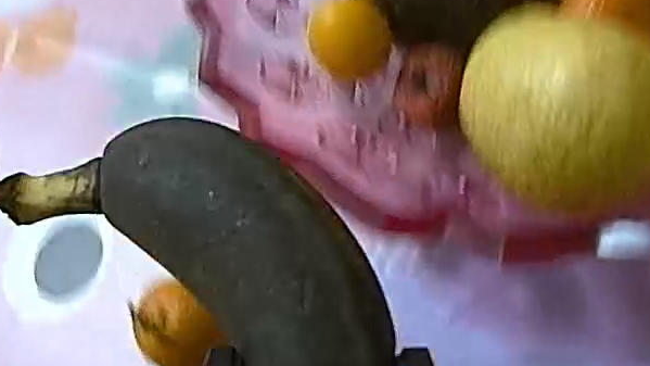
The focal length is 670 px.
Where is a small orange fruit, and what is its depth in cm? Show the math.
Pixel: (347, 25)
Edge pixels: (309, 50), (388, 24)
Size in the image = √((388 - 309)² + (50 - 24)²) = 83 px
Physical size ≈ 3.2 cm
Distance from the camera = focal length × physical size / size in the image = 670 × 3.2 / 83 = 25.8 cm
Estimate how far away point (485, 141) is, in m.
0.180
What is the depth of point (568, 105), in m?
0.156
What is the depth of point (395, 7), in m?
0.255
